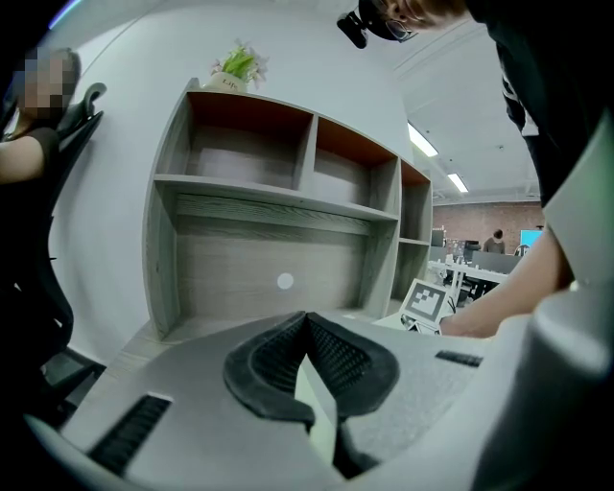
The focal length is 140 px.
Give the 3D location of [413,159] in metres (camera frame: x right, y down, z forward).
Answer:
(0.615, -0.481, 0.649)

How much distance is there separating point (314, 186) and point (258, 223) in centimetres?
20.7

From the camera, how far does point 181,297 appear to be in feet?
1.025

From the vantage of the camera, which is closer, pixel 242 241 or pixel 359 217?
pixel 242 241

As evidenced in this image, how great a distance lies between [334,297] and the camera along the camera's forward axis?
19.60 inches

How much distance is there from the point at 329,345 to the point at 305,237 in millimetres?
375

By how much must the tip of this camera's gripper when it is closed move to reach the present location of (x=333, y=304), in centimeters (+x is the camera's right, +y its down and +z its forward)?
(9.2, 17.2, 38.9)

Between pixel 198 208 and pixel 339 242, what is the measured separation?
1.419 feet

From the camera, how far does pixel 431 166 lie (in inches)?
105.92

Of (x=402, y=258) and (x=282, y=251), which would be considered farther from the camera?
(x=402, y=258)

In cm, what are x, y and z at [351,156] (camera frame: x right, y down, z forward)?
(16.1, -30.6, 45.4)

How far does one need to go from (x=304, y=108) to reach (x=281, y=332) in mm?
414

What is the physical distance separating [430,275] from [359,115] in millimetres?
3225

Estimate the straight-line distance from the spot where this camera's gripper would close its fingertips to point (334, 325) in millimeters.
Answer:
31

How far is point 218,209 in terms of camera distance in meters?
0.331

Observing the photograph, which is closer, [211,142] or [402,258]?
[211,142]

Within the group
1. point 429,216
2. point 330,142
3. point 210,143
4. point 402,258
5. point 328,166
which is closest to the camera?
point 210,143

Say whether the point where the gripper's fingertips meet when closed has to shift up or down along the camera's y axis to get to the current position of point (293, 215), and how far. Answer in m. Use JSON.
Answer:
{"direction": "up", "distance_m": 0.133}

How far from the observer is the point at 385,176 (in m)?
0.448

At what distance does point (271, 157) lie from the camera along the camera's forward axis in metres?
0.377

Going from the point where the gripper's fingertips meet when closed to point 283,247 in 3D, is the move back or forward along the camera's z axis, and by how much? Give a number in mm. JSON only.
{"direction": "forward", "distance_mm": 306}

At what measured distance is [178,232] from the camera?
0.993 feet

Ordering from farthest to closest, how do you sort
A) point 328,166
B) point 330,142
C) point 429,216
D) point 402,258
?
point 402,258 > point 429,216 > point 328,166 > point 330,142

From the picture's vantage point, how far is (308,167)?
0.952ft

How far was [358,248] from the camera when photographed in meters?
0.522

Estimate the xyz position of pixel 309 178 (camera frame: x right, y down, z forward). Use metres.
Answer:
(0.007, -0.137, 0.293)

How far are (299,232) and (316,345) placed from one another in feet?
1.180
